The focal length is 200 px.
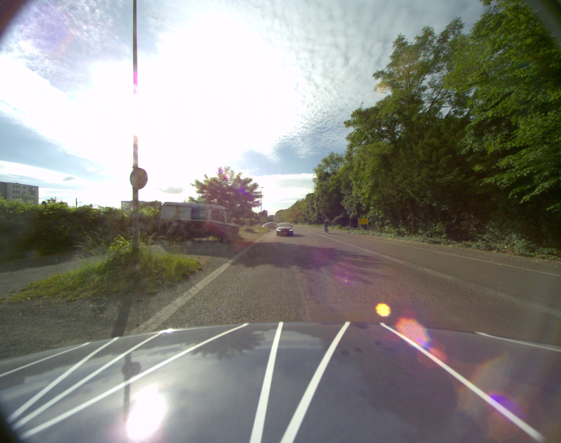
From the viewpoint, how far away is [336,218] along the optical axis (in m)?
34.9

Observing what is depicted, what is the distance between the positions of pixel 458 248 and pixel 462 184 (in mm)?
3482

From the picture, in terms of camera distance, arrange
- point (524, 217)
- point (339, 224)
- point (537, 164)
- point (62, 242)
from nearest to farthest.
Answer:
point (537, 164) < point (524, 217) < point (62, 242) < point (339, 224)

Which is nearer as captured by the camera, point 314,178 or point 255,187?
point 255,187

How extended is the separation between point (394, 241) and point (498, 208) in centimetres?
598

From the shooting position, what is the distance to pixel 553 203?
23.4ft

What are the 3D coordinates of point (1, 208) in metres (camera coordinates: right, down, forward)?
(-9.47, -0.51, 6.67)

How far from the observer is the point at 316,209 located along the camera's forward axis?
46227 mm

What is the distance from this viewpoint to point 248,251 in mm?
11525

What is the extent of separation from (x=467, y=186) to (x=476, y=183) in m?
0.94

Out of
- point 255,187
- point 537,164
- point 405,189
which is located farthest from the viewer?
point 255,187

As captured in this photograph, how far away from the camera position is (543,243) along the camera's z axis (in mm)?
7366

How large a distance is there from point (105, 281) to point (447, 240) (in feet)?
51.3

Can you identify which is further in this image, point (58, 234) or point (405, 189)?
point (405, 189)

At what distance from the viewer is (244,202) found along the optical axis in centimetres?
1503

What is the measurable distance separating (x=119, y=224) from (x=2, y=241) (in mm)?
4759

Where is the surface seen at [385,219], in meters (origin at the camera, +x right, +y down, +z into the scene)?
(10.22, -0.43, 19.45)

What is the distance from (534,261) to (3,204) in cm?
1884

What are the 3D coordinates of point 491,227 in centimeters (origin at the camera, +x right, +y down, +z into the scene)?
(957, 17, 900)

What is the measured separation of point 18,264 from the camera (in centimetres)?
643

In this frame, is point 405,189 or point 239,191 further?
point 239,191

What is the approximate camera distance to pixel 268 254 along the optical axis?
10.2m

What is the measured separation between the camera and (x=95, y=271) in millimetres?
4820
